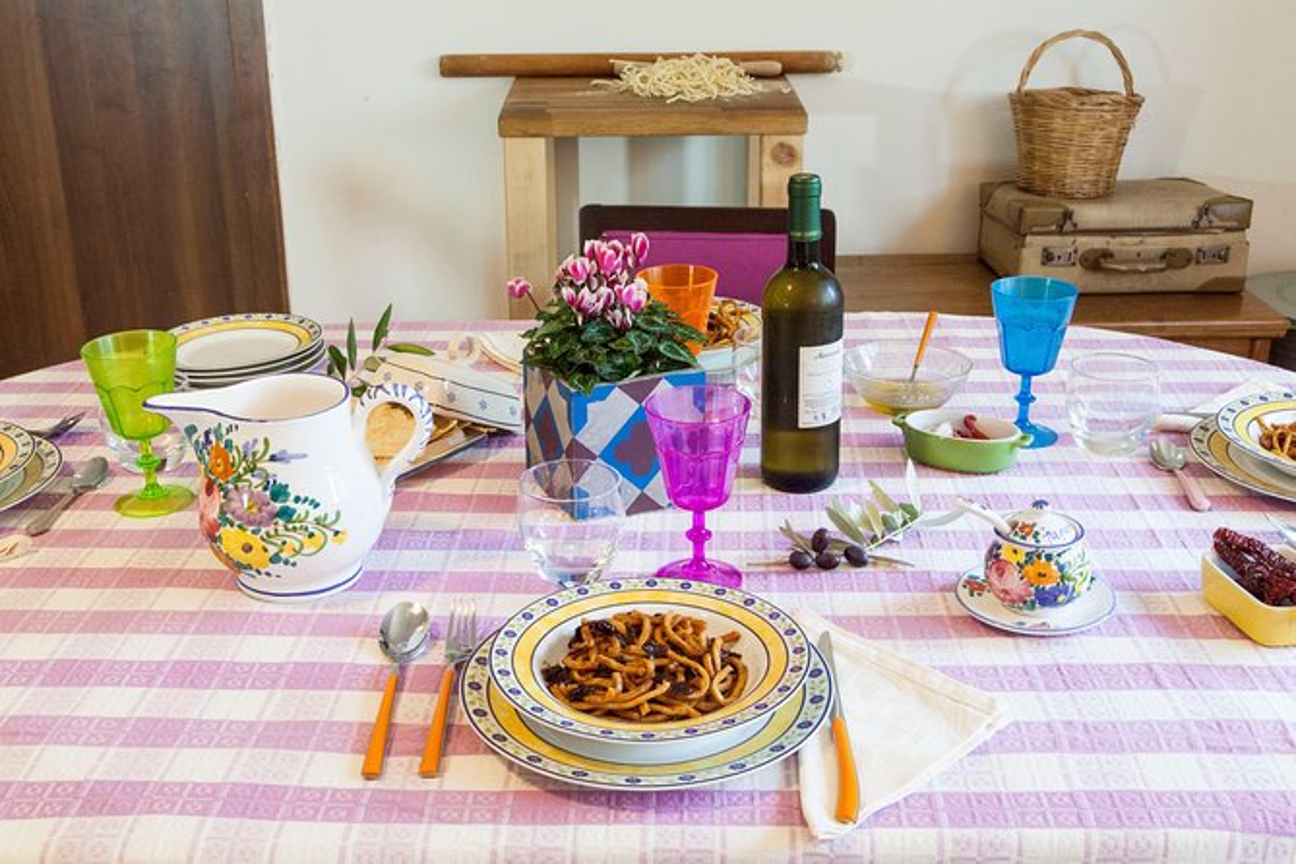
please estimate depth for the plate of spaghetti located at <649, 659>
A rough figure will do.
Maybe 66 in.

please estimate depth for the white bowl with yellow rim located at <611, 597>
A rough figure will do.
Maybe 70 in.

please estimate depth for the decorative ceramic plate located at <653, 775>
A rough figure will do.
Maybe 62 in.

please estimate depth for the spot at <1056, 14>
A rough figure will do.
Maybe 150 in.

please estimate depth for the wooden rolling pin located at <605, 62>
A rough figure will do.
Maybe 150 in.

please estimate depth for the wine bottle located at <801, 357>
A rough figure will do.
Maybe 80 in.

